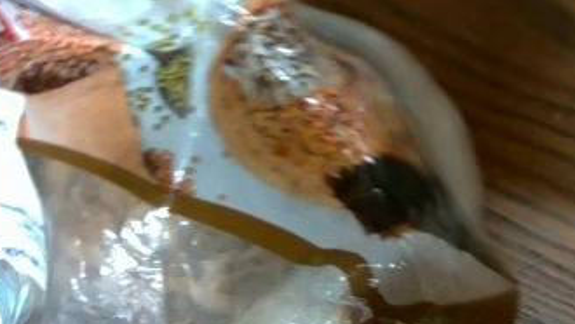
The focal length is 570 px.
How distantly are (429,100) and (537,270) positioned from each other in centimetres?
4.5

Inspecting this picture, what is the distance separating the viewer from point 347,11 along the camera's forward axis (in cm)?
12.6

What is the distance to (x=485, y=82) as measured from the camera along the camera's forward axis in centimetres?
11.6

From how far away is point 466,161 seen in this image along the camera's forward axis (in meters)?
0.118

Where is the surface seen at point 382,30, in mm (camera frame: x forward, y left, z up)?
(124, -21, 29)

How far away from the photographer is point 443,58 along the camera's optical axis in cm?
11.9

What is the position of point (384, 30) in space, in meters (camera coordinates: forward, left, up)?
(0.124, -0.022, 0.029)

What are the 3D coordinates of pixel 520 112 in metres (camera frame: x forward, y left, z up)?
(0.114, -0.049, 0.010)

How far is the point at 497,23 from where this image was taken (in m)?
0.112

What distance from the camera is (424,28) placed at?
0.119 meters

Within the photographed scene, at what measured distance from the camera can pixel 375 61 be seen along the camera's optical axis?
0.120 metres

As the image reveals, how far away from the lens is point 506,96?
0.114m

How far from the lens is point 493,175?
0.390 ft
